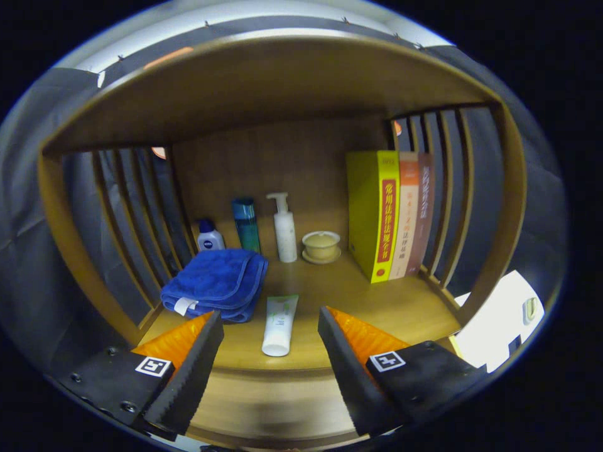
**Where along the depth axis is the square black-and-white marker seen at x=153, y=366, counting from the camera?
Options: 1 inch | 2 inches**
2 inches

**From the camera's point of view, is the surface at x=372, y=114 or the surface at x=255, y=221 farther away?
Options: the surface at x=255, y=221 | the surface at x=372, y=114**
the surface at x=255, y=221

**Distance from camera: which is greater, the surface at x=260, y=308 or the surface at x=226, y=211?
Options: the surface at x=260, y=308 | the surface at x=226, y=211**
the surface at x=226, y=211

